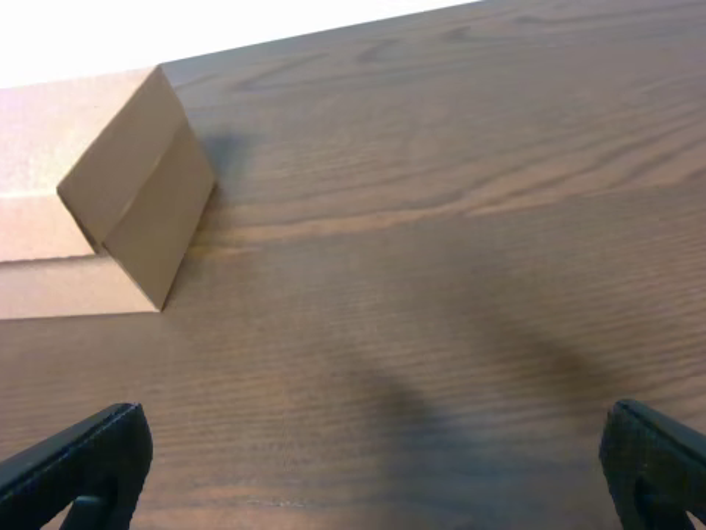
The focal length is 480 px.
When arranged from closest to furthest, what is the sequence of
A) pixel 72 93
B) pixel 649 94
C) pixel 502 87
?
pixel 72 93, pixel 649 94, pixel 502 87

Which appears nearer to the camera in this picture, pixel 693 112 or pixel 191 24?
pixel 693 112

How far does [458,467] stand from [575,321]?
0.323 feet

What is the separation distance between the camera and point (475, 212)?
1.019ft

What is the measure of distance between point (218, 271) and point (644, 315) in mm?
254

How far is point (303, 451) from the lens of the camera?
22.6cm

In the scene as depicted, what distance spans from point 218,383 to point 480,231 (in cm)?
17.9

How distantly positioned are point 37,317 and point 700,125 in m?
0.475

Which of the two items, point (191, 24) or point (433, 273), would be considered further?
point (191, 24)

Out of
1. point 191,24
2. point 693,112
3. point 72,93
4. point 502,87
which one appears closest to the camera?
point 72,93

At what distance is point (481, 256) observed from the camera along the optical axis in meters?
0.285

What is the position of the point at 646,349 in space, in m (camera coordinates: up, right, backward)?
(-0.041, 0.143, -0.225)

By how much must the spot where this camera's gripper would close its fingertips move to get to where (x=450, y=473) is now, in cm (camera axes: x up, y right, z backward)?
(-5.6, 3.9, -11.1)

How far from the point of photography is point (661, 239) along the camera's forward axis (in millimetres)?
268

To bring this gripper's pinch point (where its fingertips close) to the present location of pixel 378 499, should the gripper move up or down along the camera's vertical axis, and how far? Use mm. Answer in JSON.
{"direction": "down", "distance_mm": 67}

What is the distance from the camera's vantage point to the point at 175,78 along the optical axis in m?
0.541

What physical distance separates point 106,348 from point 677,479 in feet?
0.977

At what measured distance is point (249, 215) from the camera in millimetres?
353

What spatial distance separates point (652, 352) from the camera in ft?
0.736

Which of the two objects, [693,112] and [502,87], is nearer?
[693,112]

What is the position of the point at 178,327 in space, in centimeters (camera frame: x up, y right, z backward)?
(-3.8, -10.5, -29.3)

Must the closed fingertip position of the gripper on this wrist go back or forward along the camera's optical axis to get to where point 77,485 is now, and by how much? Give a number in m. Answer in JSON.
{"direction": "back", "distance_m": 0.018}

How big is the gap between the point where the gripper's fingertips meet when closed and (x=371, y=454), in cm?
13.4

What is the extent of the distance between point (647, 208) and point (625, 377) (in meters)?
0.123

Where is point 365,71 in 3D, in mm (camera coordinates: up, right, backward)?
(192, 13, -471)

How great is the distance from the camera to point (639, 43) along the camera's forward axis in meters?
0.414

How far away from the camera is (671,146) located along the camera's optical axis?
0.317 meters
